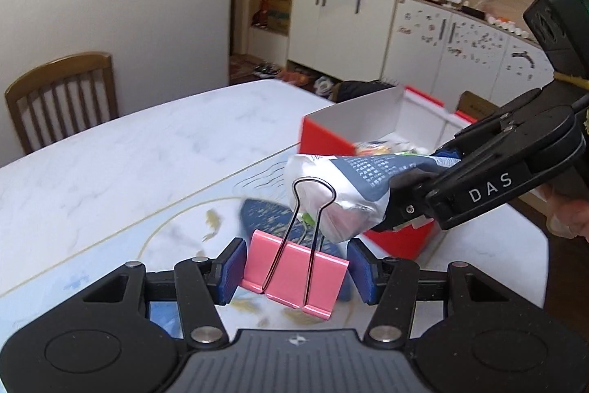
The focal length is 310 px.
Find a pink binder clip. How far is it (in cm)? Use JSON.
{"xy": [296, 276], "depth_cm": 13.6}
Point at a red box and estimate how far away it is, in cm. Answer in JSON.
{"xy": [393, 114], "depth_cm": 56.8}
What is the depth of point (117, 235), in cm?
33.2
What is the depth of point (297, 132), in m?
0.573
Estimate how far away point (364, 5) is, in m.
2.004
